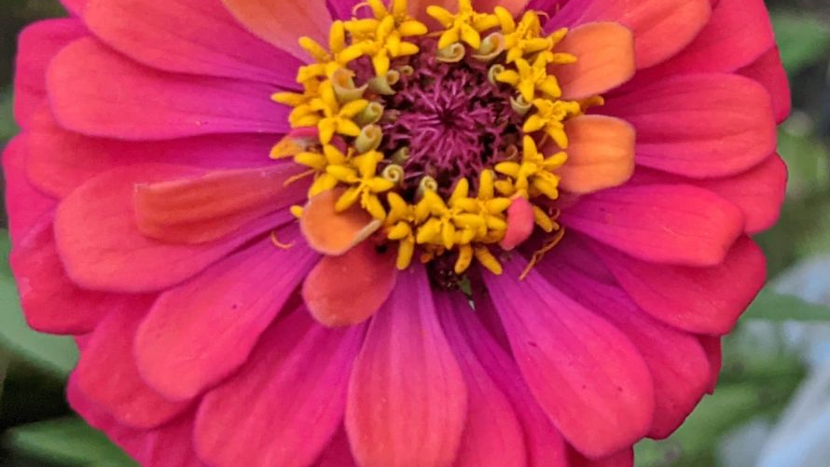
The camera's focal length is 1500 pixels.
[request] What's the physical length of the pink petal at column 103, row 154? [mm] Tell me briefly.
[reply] Looks like 26 millimeters.
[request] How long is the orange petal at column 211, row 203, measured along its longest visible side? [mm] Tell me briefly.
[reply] Maybe 17 millimeters.
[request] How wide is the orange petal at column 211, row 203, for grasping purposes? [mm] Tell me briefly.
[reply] Best guess: 7 millimeters.
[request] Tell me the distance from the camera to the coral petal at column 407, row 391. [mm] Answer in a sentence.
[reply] It's roughly 158 millimeters from the lens.
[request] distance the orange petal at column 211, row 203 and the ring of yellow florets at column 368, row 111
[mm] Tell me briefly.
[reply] ~20 millimeters
